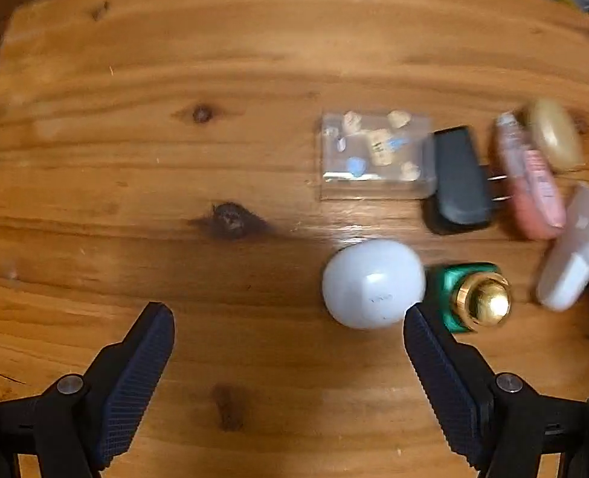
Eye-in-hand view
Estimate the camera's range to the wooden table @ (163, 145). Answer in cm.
Approximately 21.1 centimeters.

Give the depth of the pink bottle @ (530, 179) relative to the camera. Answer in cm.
That's 17.6 centimeters.

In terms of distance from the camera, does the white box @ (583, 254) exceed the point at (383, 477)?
no

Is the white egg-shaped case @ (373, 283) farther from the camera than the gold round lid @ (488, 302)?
yes

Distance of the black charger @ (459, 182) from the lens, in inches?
Maybe 7.2 inches.

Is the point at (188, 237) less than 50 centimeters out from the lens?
yes

